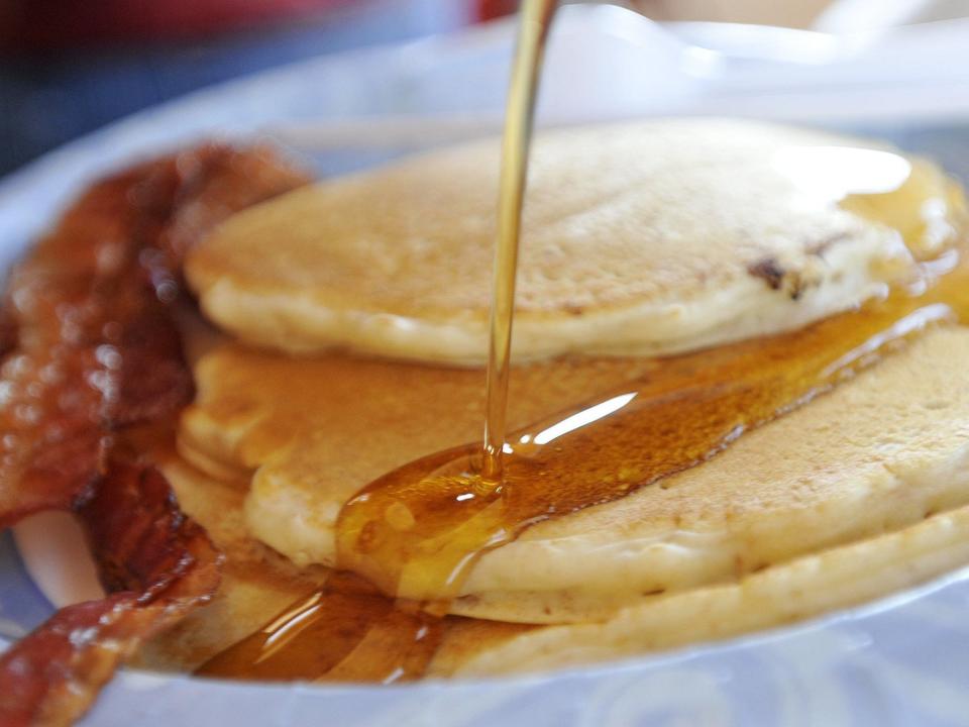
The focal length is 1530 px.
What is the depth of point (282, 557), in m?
0.194
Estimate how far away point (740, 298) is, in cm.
20.5
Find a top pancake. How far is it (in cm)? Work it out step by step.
Pixel: (580, 241)
Edges: (193, 284), (956, 205)
Apparent size = sqrt((956 - 193)**2 + (284 - 205)**2) = 767 px
True size ~ 11.3 cm
Distance = focal length * true size / apparent size = 1530 * 11.3 / 767 = 22.5 cm
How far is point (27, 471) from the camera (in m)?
0.211
